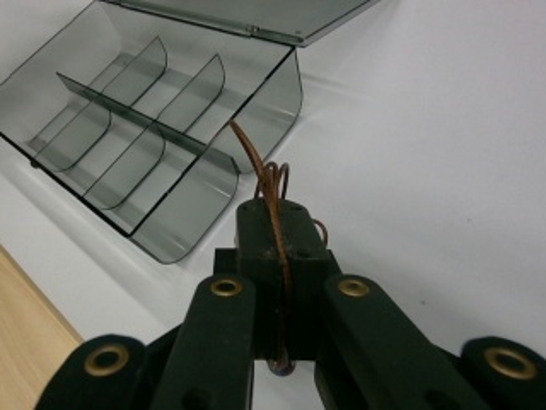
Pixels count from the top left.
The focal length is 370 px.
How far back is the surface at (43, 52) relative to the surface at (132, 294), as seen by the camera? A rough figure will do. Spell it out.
Six centimetres

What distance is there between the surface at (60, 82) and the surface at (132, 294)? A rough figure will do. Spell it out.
Eighteen centimetres

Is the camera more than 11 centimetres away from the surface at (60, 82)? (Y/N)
Y

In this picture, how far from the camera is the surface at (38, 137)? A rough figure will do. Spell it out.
Twenty-seven centimetres

